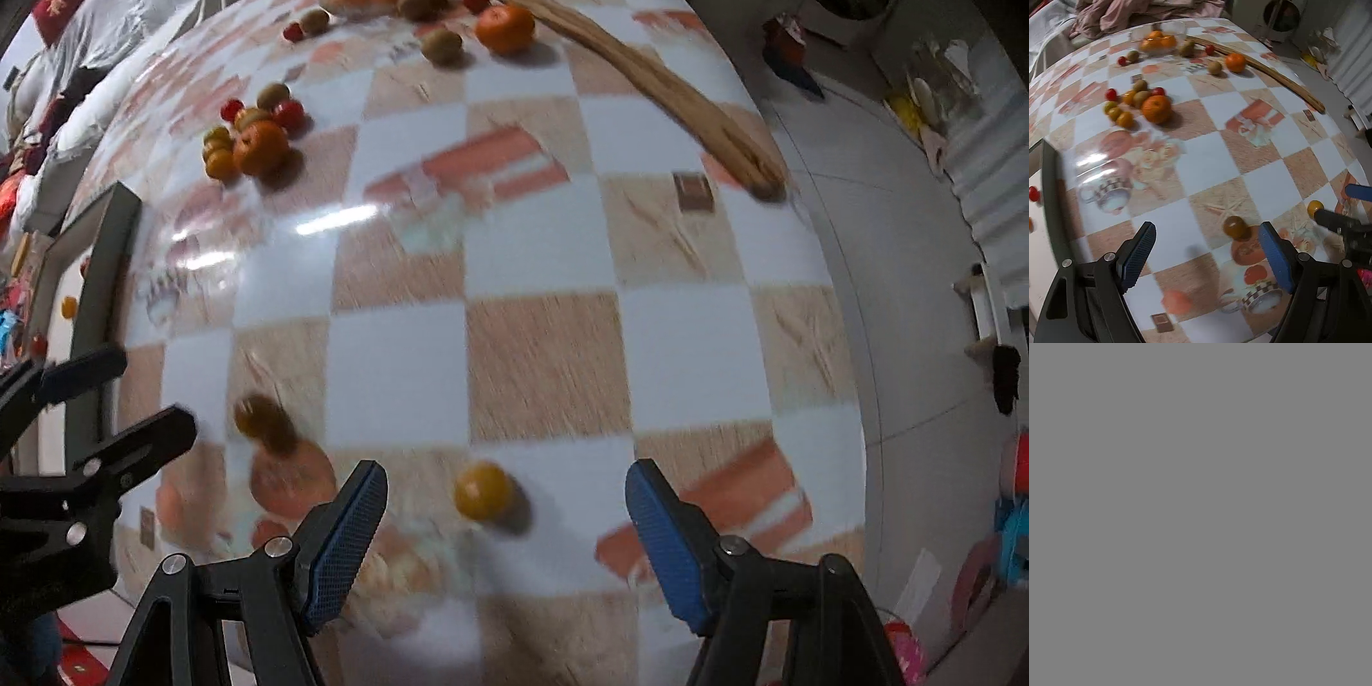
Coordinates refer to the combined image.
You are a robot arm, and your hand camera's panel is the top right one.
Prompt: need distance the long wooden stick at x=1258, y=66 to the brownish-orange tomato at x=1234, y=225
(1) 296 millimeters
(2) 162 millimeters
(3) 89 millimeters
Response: (1)

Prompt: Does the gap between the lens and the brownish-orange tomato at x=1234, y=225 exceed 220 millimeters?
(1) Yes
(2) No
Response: (2)

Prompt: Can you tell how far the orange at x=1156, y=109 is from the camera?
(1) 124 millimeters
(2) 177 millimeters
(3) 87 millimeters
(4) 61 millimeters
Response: (2)

